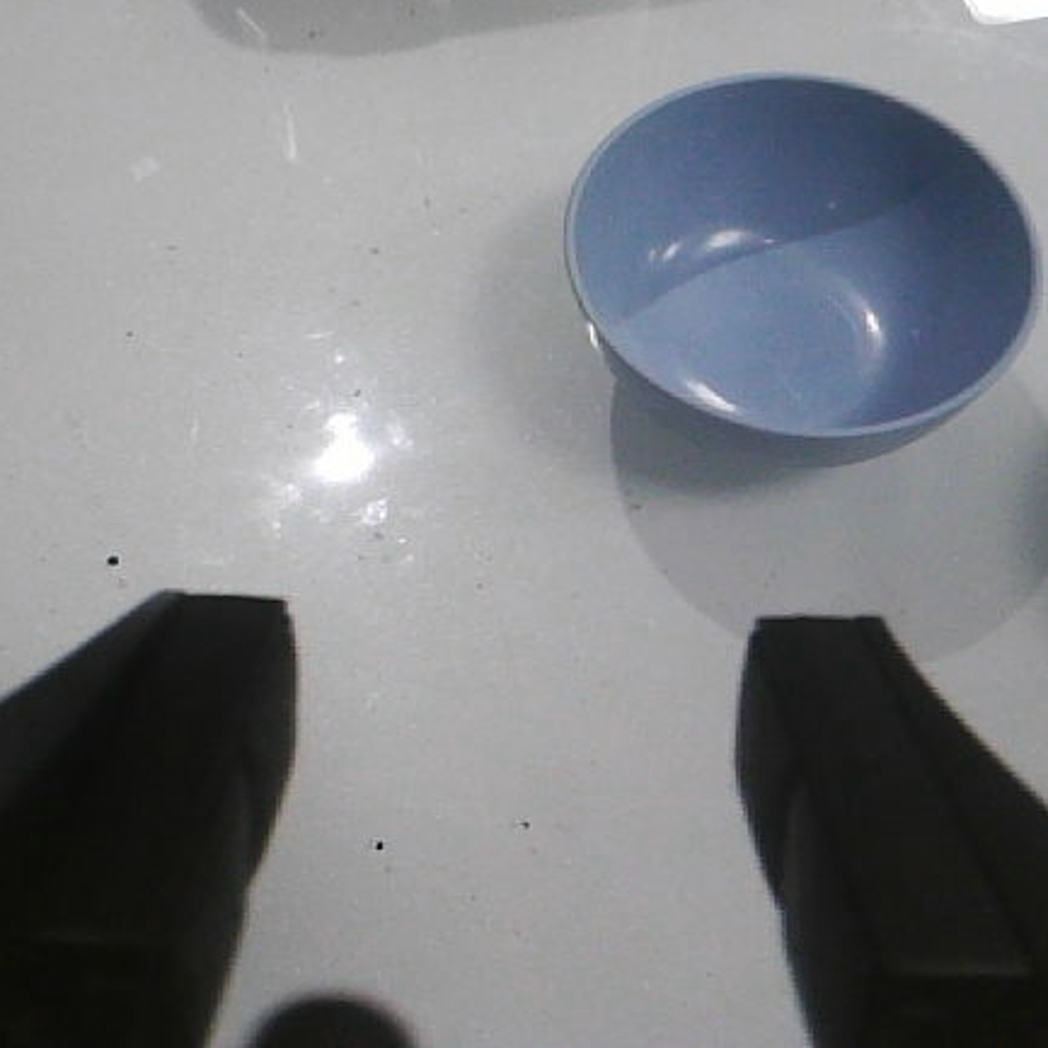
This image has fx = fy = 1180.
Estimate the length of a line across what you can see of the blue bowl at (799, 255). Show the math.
Physical span ~ 13.1 cm
Edge pixels: (591, 161), (1012, 353)
Span in the image = sqrt((1012 - 591)**2 + (353 - 161)**2) = 463 px
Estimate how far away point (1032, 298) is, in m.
0.322
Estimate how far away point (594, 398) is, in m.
0.378
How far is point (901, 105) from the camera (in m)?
0.368
